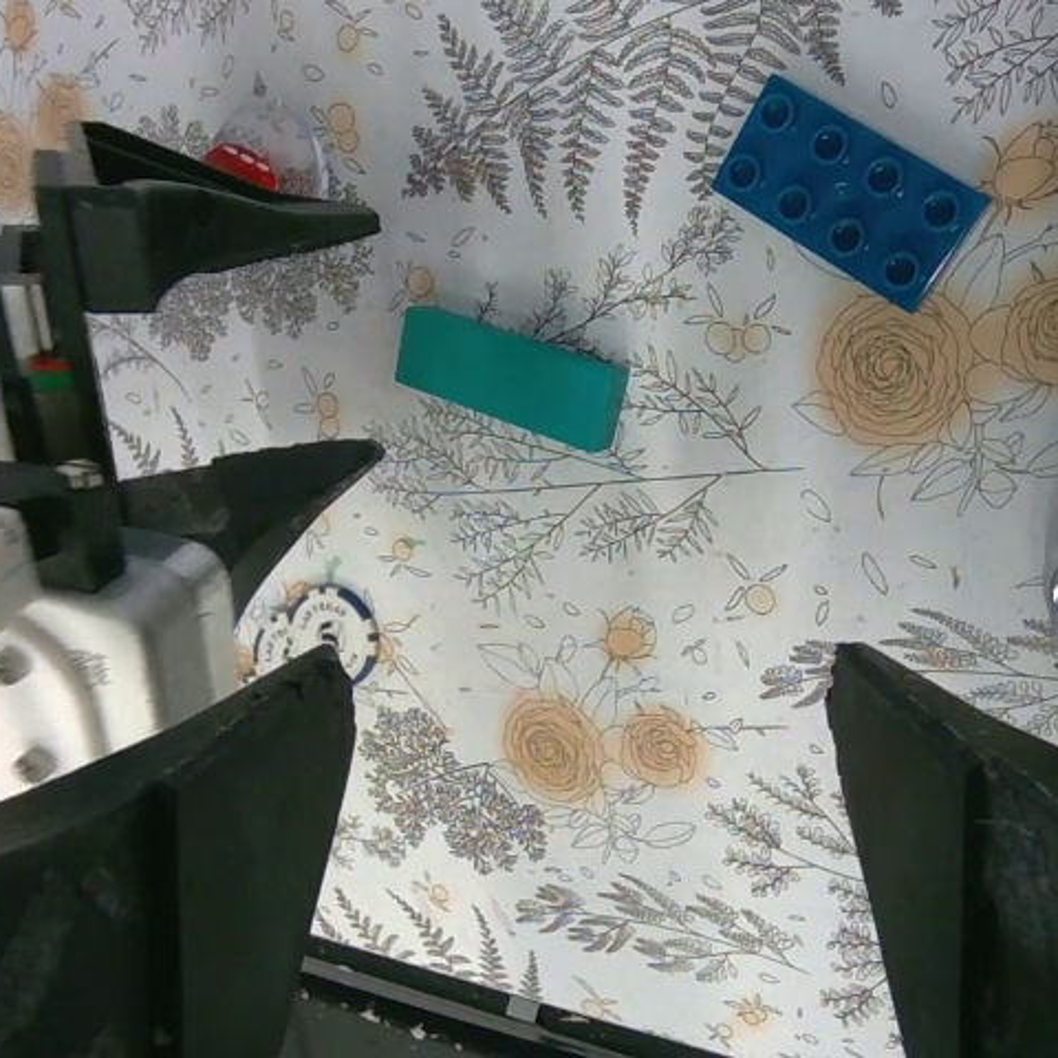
A ruler laid along the blue bumpy brick at <816, 175> would read about 2.5 inches.
